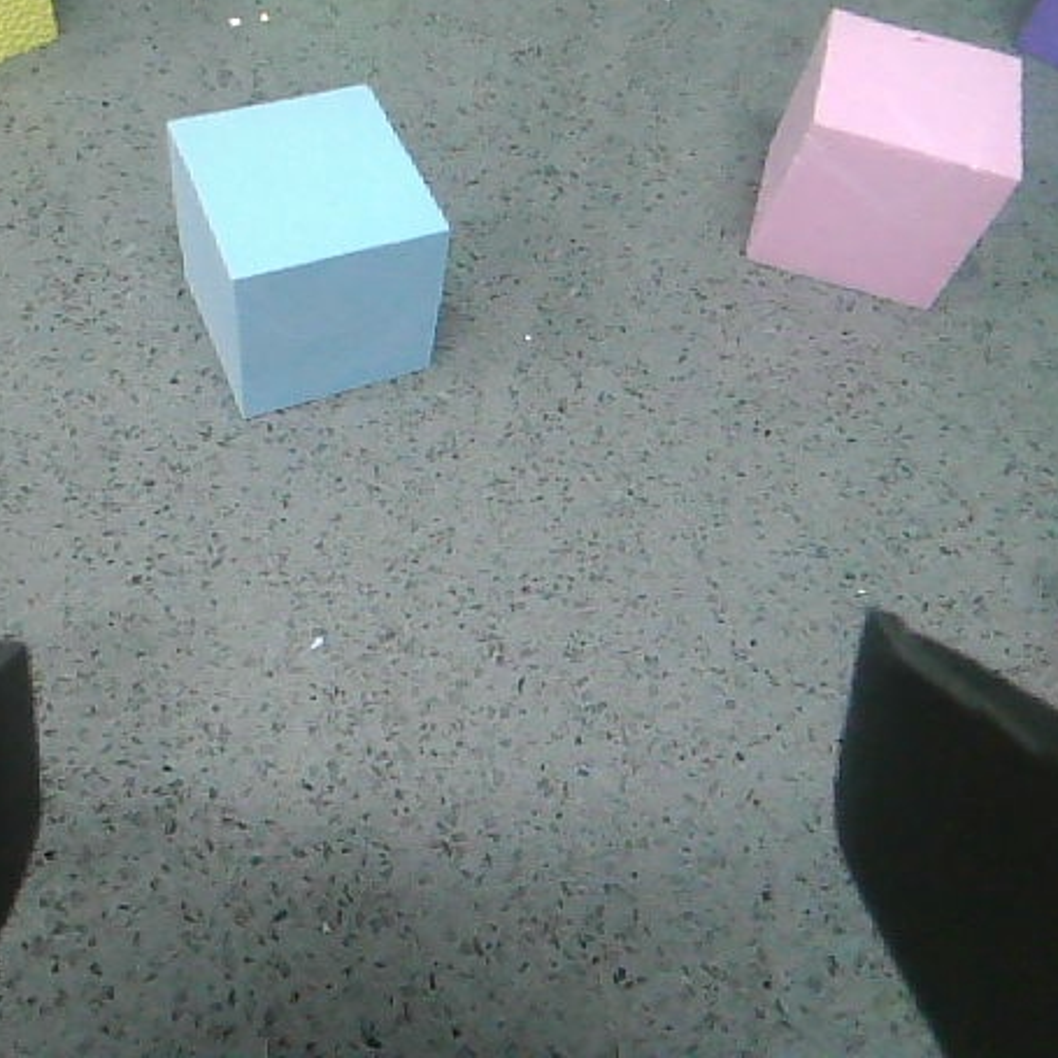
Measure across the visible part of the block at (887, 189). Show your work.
Actual size ≈ 8.1 cm
Edge pixels: (859, 288), (931, 36)
Apparent size = √((931 - 859)² + (288 - 36)²) = 262 px
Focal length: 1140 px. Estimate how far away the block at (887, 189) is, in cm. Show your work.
Depth = focal length · actual size / apparent size = 1140 · 8.1 / 262 = 35.2 cm
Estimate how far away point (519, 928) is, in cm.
26.1
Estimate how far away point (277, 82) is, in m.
0.415
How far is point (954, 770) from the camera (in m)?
0.084
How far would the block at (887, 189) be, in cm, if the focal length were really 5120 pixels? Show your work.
Depth = focal length · actual size / apparent size = 5120 · 8.1 / 262 = 158.3 cm
